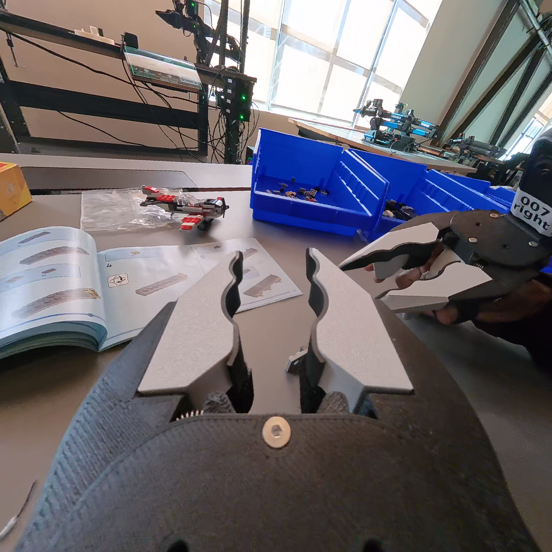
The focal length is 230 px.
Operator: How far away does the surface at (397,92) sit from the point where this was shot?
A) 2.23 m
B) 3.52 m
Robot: B
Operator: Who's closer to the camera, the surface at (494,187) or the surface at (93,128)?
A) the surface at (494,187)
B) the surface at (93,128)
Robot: A
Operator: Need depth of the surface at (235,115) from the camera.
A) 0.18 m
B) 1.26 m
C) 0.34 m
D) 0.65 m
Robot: B
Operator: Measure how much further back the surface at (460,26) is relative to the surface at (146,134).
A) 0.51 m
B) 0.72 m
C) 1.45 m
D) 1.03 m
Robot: C
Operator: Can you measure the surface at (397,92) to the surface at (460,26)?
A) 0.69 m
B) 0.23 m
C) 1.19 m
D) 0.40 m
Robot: C
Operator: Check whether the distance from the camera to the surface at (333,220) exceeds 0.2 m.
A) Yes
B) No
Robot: A
